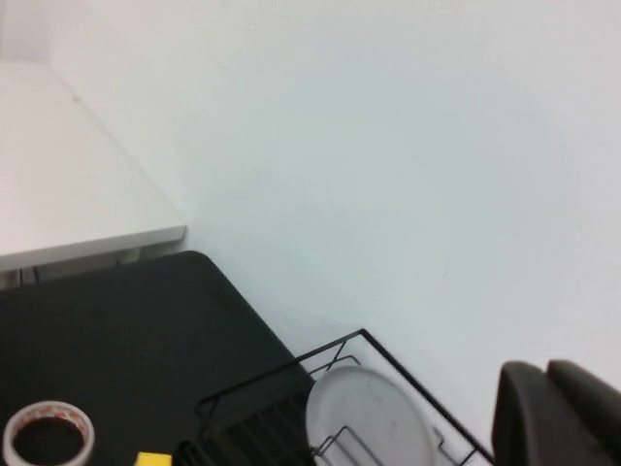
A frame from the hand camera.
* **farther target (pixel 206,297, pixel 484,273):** Pixel 206,297
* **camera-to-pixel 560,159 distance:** 61.3 centimetres
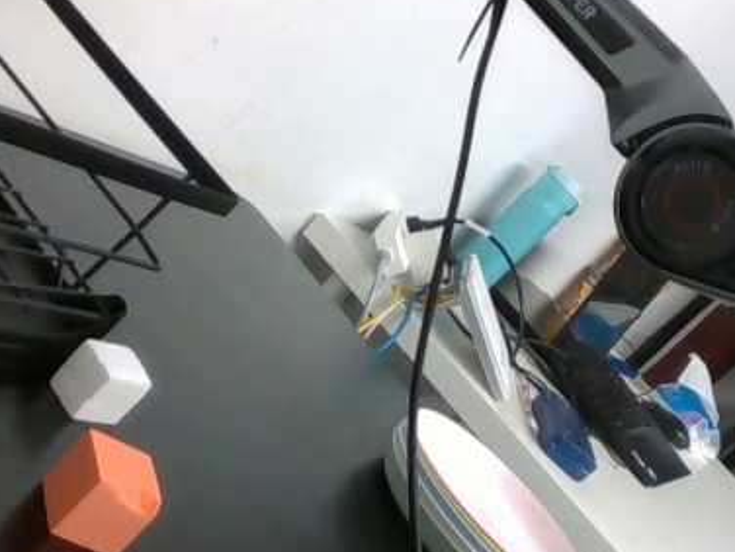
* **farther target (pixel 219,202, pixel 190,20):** Pixel 190,20
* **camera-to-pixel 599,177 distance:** 207.0 centimetres
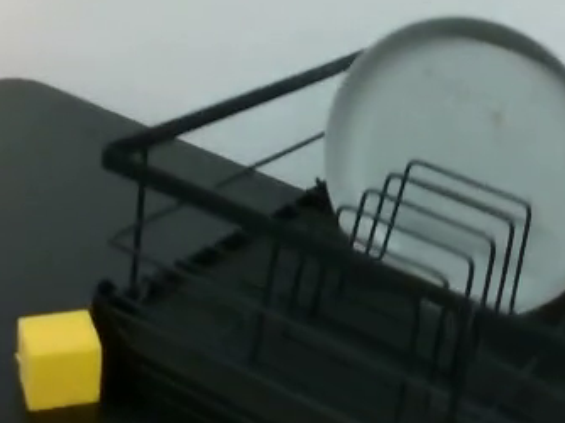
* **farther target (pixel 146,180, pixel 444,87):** Pixel 444,87
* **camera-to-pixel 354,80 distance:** 64.8 centimetres
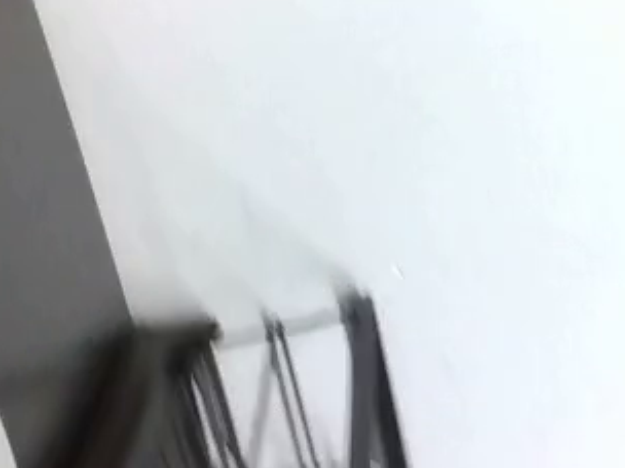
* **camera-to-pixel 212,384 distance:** 72.4 centimetres
